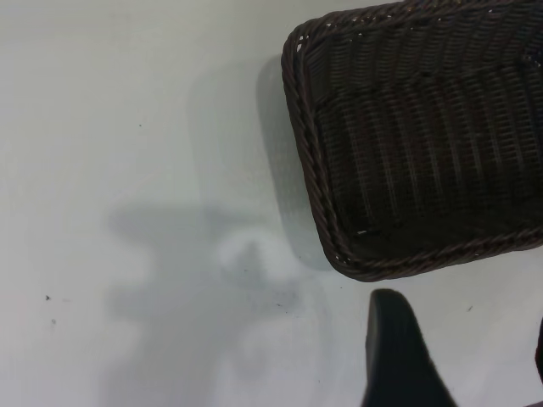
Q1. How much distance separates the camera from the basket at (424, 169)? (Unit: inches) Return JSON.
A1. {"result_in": 18.5}

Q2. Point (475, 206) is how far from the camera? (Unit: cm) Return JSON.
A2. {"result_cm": 47.1}

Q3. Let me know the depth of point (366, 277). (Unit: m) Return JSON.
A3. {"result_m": 0.372}

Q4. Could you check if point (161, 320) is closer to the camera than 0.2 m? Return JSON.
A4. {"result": false}

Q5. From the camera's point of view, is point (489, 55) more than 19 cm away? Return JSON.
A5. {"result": true}

